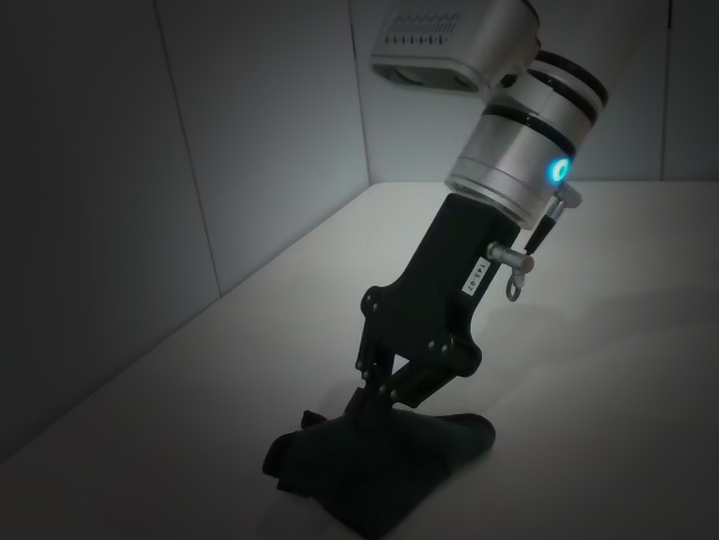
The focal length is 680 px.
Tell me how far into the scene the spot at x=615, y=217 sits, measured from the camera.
30.8 inches.
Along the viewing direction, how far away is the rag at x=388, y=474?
15.2 inches.
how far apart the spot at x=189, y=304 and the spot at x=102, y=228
5.1 inches.
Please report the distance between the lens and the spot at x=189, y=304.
25.6 inches.
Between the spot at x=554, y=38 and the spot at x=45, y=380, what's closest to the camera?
The spot at x=554, y=38.
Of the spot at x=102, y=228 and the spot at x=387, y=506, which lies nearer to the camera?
The spot at x=387, y=506.
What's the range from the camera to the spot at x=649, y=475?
15.8 inches.
